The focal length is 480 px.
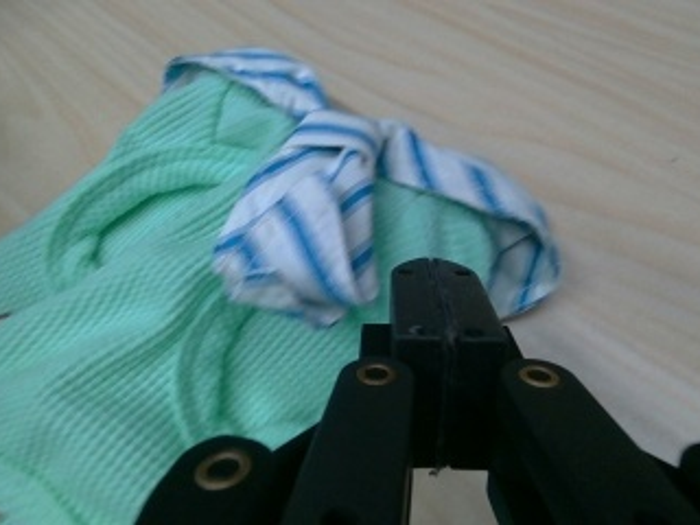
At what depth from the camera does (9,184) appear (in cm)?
19.4

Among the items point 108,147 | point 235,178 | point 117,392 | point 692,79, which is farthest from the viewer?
point 108,147

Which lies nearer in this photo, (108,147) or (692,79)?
(692,79)

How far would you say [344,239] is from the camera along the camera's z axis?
0.099m

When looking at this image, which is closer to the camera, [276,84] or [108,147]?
[276,84]

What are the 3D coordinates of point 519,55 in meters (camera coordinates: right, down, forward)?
(0.068, -0.083, 0.186)

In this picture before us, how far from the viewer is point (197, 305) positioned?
105 millimetres

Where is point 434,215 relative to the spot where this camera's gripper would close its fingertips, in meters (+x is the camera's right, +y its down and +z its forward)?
(0.004, -0.018, 0.004)

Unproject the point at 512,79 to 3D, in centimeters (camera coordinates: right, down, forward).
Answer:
(6.4, -7.1, 18.1)

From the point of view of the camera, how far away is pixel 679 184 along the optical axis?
0.488ft

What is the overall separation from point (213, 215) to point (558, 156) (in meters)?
0.117

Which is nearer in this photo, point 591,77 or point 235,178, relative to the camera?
point 235,178

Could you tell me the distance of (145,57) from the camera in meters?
0.219

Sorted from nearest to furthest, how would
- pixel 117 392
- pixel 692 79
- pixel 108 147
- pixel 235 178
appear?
pixel 117 392 < pixel 235 178 < pixel 692 79 < pixel 108 147

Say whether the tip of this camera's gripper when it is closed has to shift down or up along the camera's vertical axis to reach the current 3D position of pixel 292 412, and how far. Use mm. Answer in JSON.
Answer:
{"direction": "down", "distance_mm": 24}

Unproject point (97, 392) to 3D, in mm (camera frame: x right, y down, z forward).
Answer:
(-48, 25, 94)

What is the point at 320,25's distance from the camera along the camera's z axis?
0.697 feet

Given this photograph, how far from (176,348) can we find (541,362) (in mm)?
71

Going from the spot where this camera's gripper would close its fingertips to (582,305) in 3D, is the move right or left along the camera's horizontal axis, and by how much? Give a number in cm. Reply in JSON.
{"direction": "right", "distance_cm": 5.3}

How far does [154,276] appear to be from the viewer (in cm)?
10.7

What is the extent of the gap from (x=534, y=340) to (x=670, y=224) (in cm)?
6.0

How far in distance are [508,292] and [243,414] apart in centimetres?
7.1

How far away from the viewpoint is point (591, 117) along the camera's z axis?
0.167 metres

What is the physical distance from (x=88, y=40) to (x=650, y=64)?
0.247 meters

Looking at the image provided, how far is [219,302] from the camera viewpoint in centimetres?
10.8

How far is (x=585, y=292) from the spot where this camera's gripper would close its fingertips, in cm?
6.0

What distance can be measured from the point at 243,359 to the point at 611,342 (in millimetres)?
100
